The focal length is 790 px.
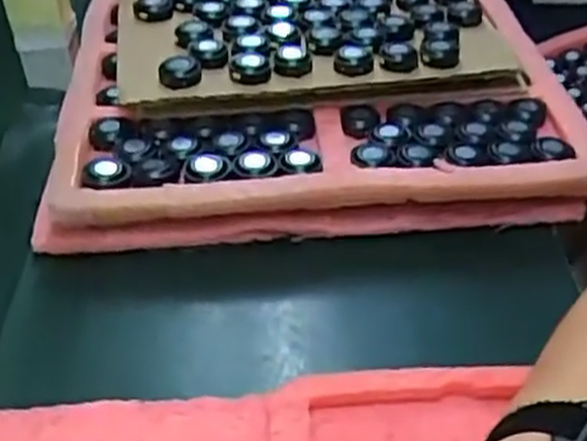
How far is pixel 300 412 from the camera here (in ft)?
1.327

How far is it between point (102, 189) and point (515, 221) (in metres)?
0.281

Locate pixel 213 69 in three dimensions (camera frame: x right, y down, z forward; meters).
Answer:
(-0.058, -0.111, 0.585)

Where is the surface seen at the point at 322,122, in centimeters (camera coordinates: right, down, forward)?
(2.2, -7.2, 58.1)

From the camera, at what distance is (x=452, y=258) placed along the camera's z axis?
0.557 metres

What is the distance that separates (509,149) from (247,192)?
188 millimetres

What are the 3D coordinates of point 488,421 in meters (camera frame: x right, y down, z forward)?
(0.102, 0.104, 0.411)

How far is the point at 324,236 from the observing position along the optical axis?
543mm

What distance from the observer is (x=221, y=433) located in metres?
0.406

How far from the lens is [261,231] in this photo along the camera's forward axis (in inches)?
21.11

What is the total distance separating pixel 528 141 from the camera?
1.843ft

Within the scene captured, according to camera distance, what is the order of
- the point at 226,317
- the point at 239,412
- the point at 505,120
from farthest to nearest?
1. the point at 505,120
2. the point at 226,317
3. the point at 239,412

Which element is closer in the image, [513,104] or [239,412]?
[239,412]

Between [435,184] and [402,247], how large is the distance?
0.175 feet

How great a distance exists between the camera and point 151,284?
0.538 metres

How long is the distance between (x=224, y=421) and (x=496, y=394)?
14.3cm

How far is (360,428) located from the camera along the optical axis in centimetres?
41.1

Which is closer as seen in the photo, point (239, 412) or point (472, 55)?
point (239, 412)

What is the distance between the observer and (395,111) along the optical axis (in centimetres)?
58.8

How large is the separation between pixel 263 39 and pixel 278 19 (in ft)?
0.107

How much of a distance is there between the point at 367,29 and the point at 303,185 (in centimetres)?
17.1

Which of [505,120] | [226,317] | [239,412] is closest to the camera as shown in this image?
[239,412]

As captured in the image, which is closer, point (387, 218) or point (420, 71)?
point (387, 218)
